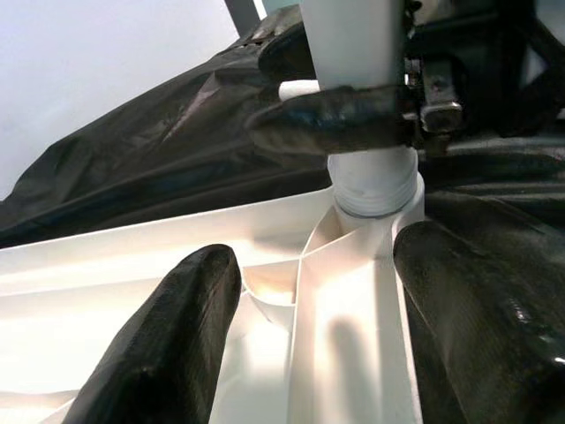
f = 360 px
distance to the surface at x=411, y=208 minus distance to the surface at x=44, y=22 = -24.8 cm.
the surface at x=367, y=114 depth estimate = 12.9 cm.
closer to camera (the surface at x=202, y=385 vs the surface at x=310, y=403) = The surface at x=202, y=385.
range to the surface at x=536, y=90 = 11.7 cm.
